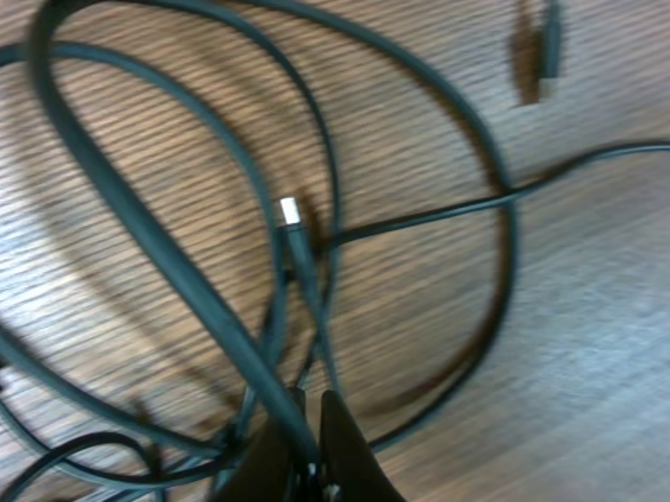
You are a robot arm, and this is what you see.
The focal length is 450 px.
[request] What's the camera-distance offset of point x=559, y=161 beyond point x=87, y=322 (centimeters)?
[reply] I'd say 3.2cm.
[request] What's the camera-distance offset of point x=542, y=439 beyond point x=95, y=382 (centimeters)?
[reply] I'd say 4.4cm.
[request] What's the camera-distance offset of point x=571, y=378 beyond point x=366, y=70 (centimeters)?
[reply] I'd say 3.5cm.
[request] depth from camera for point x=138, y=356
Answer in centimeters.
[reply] The camera is 13.0cm from point x=138, y=356.
